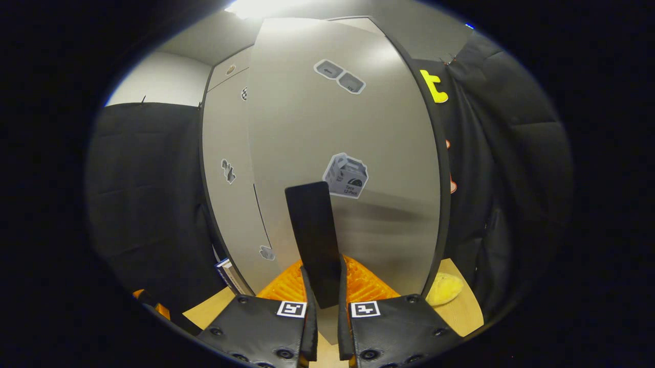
Measured from the camera, pixel <396, 175> is 14.0 centimetres away.
From the lens, pixel <358, 235> is about 14.9 centimetres away.
In camera coordinates, pixel <290, 91> has a depth of 13.7 centimetres.
As the crow flies, pixel <290, 91> to pixel <358, 235> is 18.0 centimetres.
Measured point to point, pixel <396, 175> and pixel <415, 156> are 2.8 centimetres apart.
